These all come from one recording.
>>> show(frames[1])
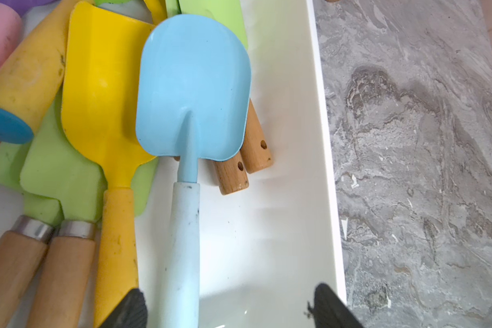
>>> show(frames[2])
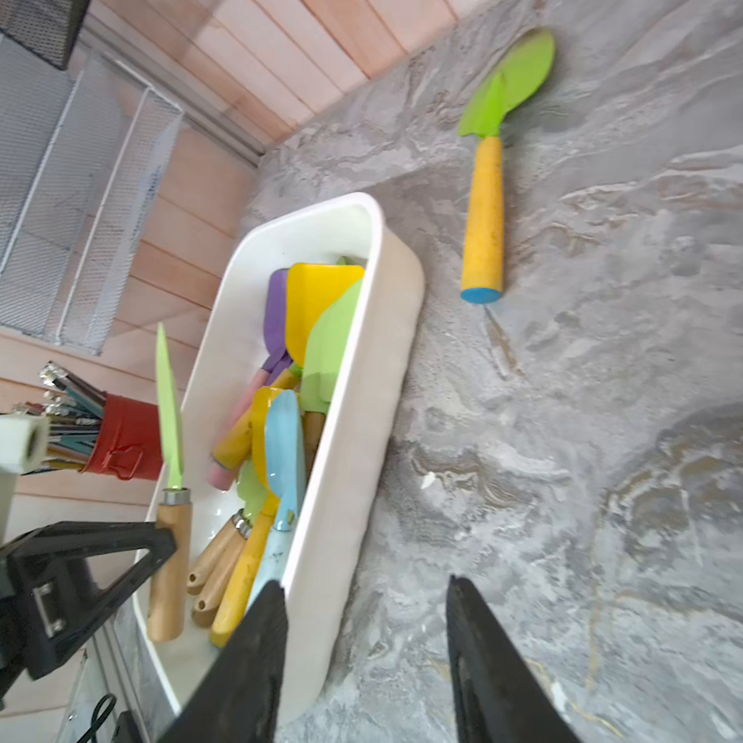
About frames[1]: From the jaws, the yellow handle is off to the left as seen in the photo.
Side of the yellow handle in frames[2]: right.
